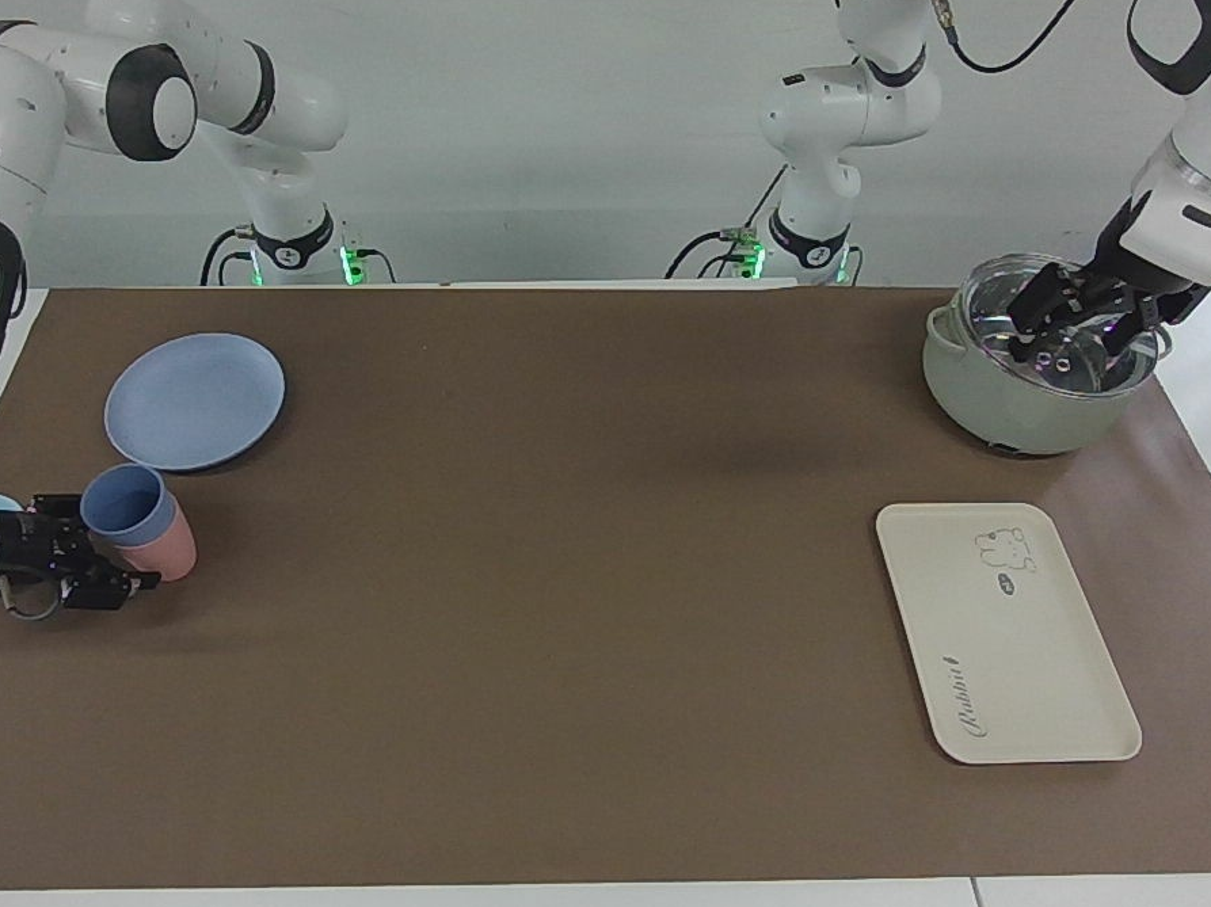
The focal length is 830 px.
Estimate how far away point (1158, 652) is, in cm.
93.4
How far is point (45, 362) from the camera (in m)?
1.142
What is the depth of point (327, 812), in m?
0.819
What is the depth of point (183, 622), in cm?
92.7
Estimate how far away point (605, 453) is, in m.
1.077
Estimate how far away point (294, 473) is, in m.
1.047
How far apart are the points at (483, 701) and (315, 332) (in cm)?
59.3
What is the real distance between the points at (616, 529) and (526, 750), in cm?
28.4
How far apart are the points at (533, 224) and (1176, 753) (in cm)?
152.6
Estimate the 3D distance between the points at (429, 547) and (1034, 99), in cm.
159.9
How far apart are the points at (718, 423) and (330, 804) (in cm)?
64.9
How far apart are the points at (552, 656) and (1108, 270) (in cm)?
62.7
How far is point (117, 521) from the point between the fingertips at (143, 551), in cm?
4.6
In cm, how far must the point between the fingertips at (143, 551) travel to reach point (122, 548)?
7.4
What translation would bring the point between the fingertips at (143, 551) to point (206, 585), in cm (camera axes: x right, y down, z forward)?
6.3, 4.1, 2.1
